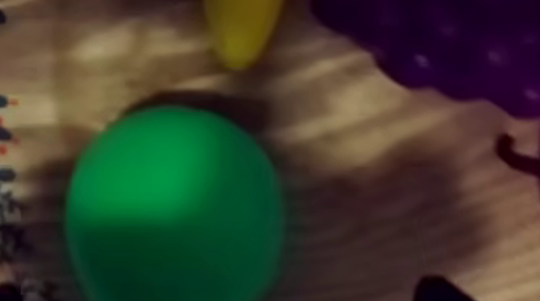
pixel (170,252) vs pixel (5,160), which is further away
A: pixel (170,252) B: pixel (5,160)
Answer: B
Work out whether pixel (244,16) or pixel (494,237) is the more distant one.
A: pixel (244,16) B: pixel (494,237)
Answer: B
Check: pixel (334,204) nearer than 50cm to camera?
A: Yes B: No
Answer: A
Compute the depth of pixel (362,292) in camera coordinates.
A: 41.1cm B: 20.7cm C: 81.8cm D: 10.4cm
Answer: B
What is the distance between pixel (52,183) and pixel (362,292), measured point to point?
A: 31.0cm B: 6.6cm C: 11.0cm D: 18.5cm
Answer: C
